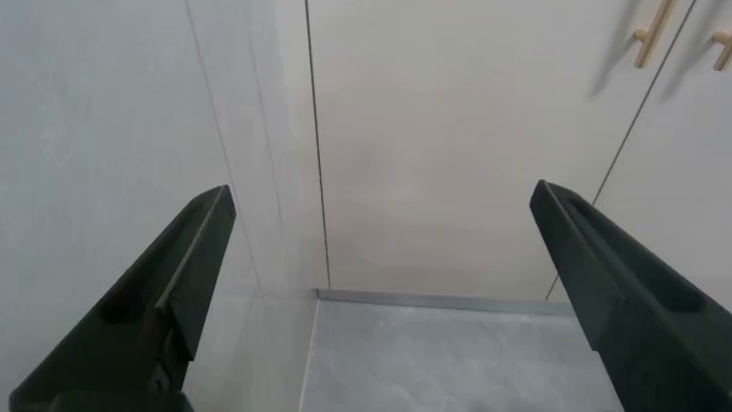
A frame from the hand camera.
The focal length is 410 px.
(1) What's the front-to-back distance from the surface at column 329, row 34 to the surface at column 716, row 291, relative to the camera?
a. 27.7 in b. 16.5 in c. 9.9 in
Solution: c.
(2) Depth comparison between the surface at column 430, row 386 and the surface at column 342, row 15: which is farther?
a. the surface at column 430, row 386 b. the surface at column 342, row 15
Solution: a.
(3) How much distance separates the camera from the surface at column 340, row 19?
a. 32.3 in b. 18.0 in
Solution: b.
(4) Quick one: depth of the surface at column 701, row 197?
a. 46.3 in b. 23.1 in c. 11.6 in d. 5.8 in
Solution: b.
(5) Quick sanity check: the surface at column 577, row 101 more than 9 in out from the camera?
a. Yes b. No
Solution: a.
(6) Could you work out the distance between the surface at column 701, row 197 and the surface at column 430, row 386?
a. 42.7 in b. 20.2 in
Solution: b.
